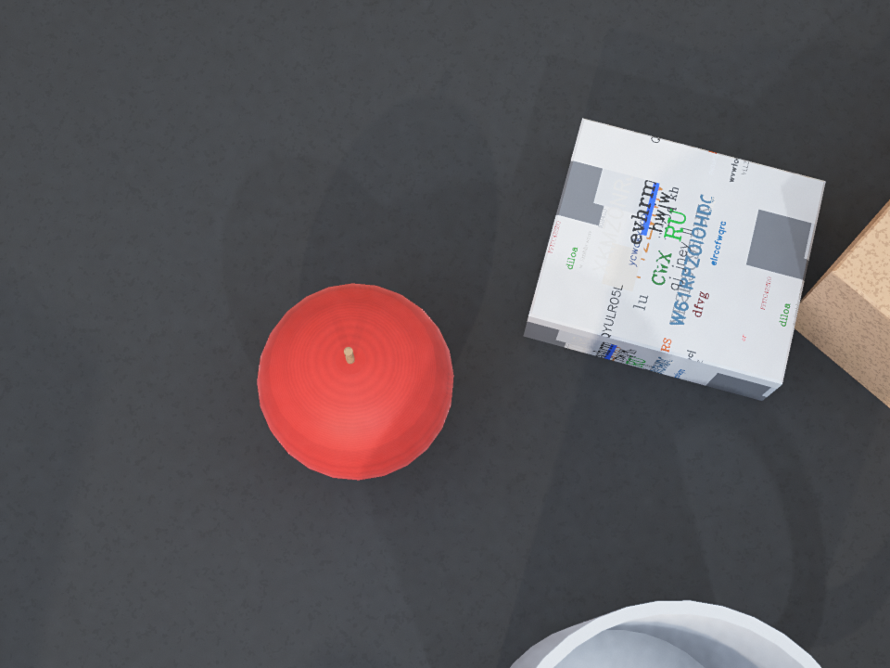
range the box at <677, 261> to pixel <269, 112> (cm)	15
measured depth of the box at <677, 261> (cm)	41
pixel <636, 512> to pixel <686, 307> dist (cm)	7
camera-to-pixel <864, 493> distance (cm)	42
